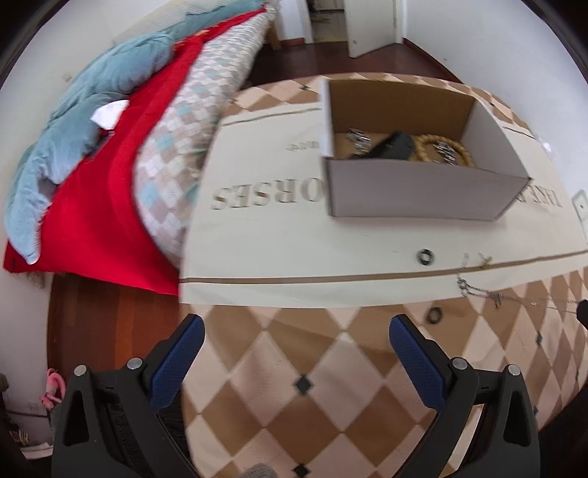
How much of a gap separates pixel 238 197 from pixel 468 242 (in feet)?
0.751

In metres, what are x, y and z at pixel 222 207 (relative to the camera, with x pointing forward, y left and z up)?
(0.221, 0.075, 0.044)

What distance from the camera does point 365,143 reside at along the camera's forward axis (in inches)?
8.74

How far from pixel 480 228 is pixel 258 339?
227mm

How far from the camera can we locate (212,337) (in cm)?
17.2

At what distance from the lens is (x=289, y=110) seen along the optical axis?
0.887 feet

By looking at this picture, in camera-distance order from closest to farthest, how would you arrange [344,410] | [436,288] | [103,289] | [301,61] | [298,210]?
[344,410] < [436,288] < [298,210] < [103,289] < [301,61]

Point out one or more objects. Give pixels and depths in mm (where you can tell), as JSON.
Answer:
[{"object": "red blanket", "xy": [110, 221], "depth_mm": 266}, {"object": "rings", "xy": [425, 256]}, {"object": "open cardboard box", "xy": [423, 195], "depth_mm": 150}, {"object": "wooden bead bracelet", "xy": [421, 148]}, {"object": "blue quilt", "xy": [92, 110]}]

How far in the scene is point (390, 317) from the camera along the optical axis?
0.155 meters

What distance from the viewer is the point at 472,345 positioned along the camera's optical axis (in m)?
0.130

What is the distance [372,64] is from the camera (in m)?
1.111

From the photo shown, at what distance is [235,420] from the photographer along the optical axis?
141 mm

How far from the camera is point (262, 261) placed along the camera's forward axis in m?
0.190

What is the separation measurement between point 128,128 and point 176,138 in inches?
4.33

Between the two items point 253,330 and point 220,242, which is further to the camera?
point 220,242

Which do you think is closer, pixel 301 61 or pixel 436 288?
pixel 436 288

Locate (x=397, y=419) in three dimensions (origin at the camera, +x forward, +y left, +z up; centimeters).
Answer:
(12.2, -7.7, -12.9)

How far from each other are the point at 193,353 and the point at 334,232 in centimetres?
14.3
